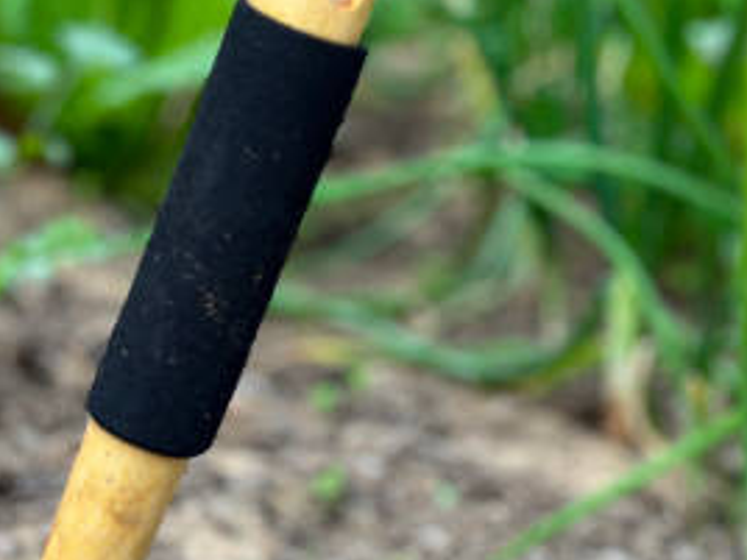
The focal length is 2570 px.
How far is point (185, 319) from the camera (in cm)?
50.6
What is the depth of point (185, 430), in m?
0.513
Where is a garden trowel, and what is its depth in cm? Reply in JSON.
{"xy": [143, 424], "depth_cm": 51.1}
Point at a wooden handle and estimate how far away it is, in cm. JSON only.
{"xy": [307, 1], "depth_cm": 49.0}
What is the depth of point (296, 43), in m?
0.491
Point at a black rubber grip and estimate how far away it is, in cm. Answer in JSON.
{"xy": [221, 235], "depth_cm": 50.1}
